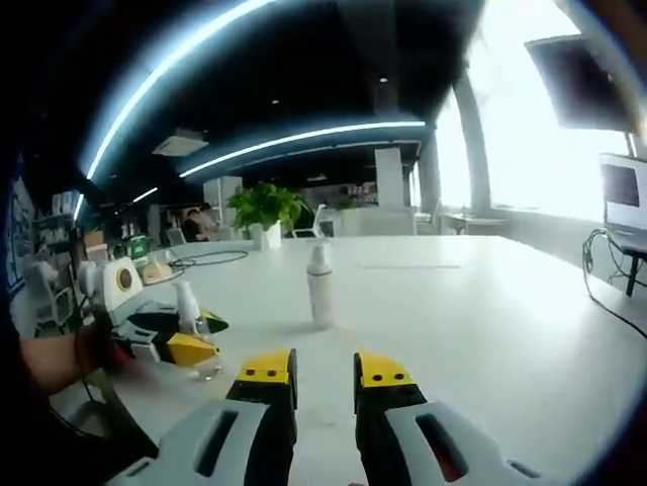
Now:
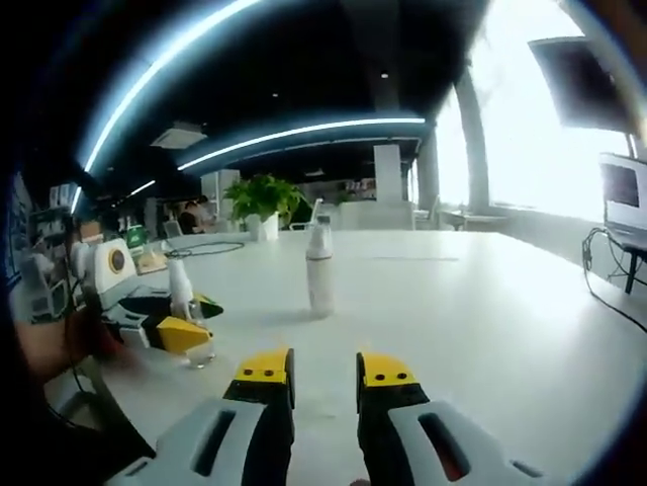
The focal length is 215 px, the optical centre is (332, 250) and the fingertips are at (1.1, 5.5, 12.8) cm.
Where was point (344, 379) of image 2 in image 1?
[343, 389]
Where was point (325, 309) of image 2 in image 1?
[326, 320]
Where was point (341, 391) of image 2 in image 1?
[339, 400]
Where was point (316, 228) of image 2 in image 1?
[317, 244]
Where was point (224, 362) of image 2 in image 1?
[231, 374]
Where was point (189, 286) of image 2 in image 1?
[195, 303]
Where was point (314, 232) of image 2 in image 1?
[315, 248]
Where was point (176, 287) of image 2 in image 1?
[183, 305]
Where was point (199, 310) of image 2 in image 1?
[206, 326]
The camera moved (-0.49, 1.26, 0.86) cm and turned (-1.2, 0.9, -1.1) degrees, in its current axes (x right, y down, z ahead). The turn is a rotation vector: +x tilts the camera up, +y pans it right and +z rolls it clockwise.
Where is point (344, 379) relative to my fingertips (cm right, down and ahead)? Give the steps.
Same point in image 1: (343, 389)
Lens distortion: too large to triangulate
Depth by eye: about 16.3 cm
Right of the camera: about 1.0 cm
Down from the camera: about 11.3 cm
From the fingertips = (right, down, depth) - fingertips = (1.0, 11.3, 16.3) - (1.1, 5.5, 12.8) = (-0.1, 5.8, 3.5) cm
Between the fingers? no
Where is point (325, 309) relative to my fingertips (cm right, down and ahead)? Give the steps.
Same point in image 1: (326, 320)
Lens distortion: small
Without the rotation = (326, 320) rotated by (1.2, -0.9, 1.1) degrees = (321, 315)
Parallax in y = 315 - 309 = 6 px, too small to triangulate
Depth by eye: about 27.5 cm
Right of the camera: about -0.9 cm
Down from the camera: about 7.8 cm
From the fingertips = (right, down, depth) - fingertips = (-0.9, 7.8, 27.5) - (1.1, 5.5, 12.8) = (-2.0, 2.3, 14.7) cm
Between the fingers? no
